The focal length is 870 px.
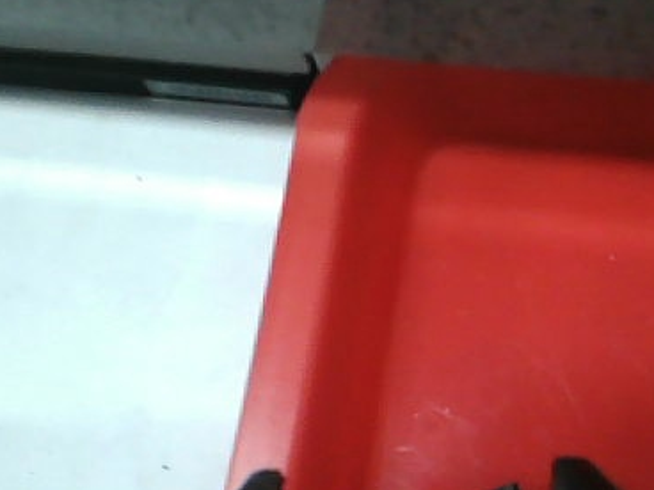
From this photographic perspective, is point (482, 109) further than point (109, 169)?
No

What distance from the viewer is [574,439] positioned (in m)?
0.186

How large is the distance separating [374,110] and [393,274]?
1.48 inches

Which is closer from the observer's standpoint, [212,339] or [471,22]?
[471,22]

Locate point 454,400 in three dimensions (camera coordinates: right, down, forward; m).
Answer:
(0.028, 0.035, 0.193)

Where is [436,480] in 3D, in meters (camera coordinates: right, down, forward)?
(0.024, 0.052, 0.188)

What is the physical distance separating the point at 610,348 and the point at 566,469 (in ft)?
0.300

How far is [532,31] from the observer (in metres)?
0.157

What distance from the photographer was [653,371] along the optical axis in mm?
187

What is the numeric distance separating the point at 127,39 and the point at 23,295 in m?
0.068

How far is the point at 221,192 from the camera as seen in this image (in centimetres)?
22.1

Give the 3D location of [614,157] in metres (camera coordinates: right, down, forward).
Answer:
(0.067, -0.021, 0.201)

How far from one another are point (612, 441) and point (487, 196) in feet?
0.208

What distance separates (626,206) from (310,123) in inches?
2.99

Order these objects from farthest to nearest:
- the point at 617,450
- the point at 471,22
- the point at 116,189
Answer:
the point at 116,189 → the point at 617,450 → the point at 471,22

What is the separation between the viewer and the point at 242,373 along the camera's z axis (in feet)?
0.674

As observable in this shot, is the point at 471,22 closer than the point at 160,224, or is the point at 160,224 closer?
the point at 471,22

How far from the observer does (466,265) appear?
202 millimetres

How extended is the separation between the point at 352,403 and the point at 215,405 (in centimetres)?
3.5

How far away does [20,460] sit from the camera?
210mm

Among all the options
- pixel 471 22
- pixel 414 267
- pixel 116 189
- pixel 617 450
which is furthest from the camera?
pixel 116 189

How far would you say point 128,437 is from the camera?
206 mm

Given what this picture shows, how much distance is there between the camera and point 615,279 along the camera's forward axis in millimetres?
195
